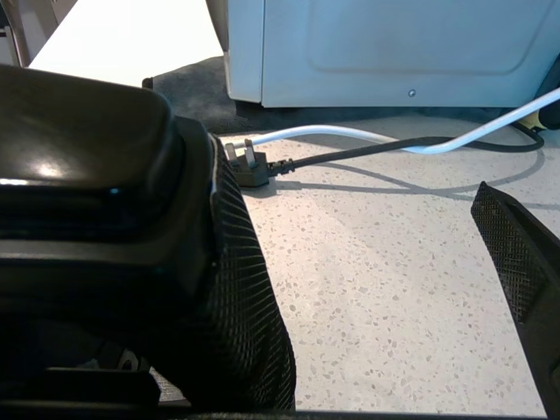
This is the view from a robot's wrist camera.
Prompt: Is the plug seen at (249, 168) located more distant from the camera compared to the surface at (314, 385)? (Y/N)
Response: Y

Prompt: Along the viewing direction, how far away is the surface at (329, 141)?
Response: ~37 centimeters

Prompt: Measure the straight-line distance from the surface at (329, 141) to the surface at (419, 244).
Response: ~14 centimeters

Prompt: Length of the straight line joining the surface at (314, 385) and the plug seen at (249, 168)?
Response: ~17 centimeters

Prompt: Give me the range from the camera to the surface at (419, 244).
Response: ~28 centimeters

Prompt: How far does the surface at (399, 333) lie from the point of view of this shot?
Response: ~23 centimeters

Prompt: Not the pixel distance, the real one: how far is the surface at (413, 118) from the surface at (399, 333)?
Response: ~27 centimeters

